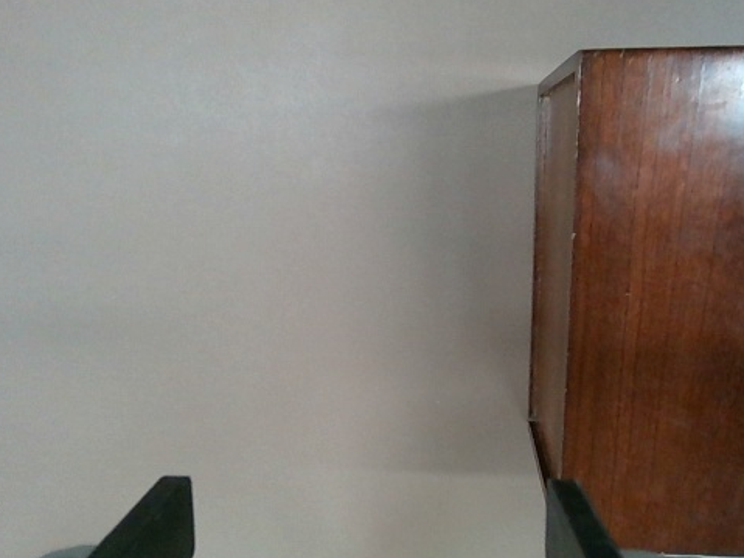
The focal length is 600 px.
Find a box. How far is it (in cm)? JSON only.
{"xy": [729, 294], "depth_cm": 38.3}
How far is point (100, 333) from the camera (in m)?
0.66
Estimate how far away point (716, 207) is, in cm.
37.2
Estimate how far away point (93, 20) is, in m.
0.59
